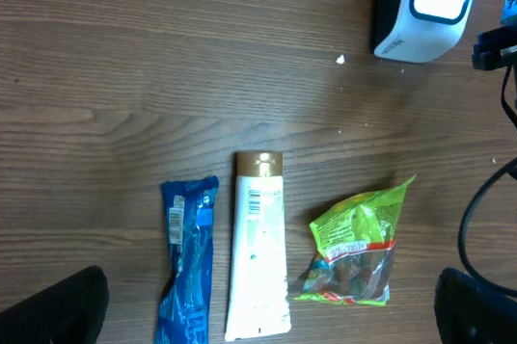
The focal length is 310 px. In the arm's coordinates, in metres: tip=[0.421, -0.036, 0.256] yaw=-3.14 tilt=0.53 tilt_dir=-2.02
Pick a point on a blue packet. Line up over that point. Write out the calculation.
Blue packet: pixel (190, 196)
Where the gripper would land: (209, 210)
Error right in the image ~ -0.020 m
Error up in the image ~ 0.015 m
Image right, in the arm's axes = (cos(yaw), sin(yaw)) = (cos(-3.14), sin(-3.14)) = (-1.000, -0.002)
Image up, in the arm's axes = (-sin(yaw), cos(yaw)) = (0.002, -1.000)
Move = error right * image right + error up * image up = -0.020 * (-1.000, -0.002) + 0.015 * (0.002, -1.000) = (0.020, -0.015) m
Target = tip + move = (0.421, -0.036) + (0.020, -0.015) = (0.441, -0.051) m
Length of the move = sqrt(0.020**2 + (-0.015)**2) = 0.025 m
Lined up before the move (within 0.02 m)? 0.025 >= 0.02, so no
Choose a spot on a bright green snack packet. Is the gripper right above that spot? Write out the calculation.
Bright green snack packet: pixel (353, 230)
Where the gripper would land: (209, 210)
Error right in the image ~ 0.160 m
Error up in the image ~ -0.024 m
Image right, in the arm's axes = (cos(yaw), sin(yaw)) = (cos(-3.14), sin(-3.14)) = (-1.000, -0.002)
Image up, in the arm's axes = (-sin(yaw), cos(yaw)) = (0.002, -1.000)
Move = error right * image right + error up * image up = 0.160 * (-1.000, -0.002) + (-0.024) * (0.002, -1.000) = (-0.160, 0.024) m
Target = tip + move = (0.421, -0.036) + (-0.160, 0.024) = (0.261, -0.012) m
Length of the move = sqrt((-0.160)**2 + 0.024**2) = 0.162 m
Lined up (within 0.02 m)? 0.162 >= 0.02, so no
